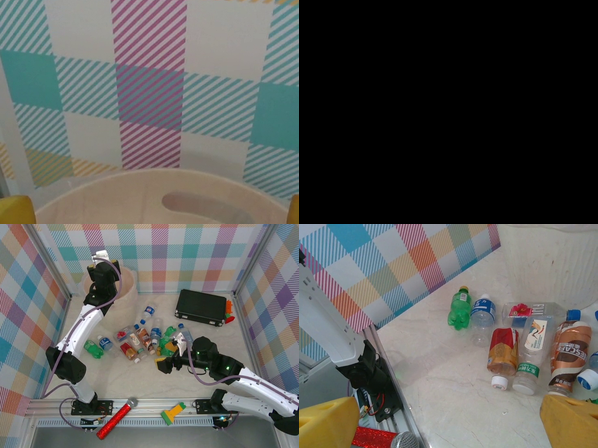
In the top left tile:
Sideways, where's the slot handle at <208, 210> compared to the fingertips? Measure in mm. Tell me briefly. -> 48 mm right or so.
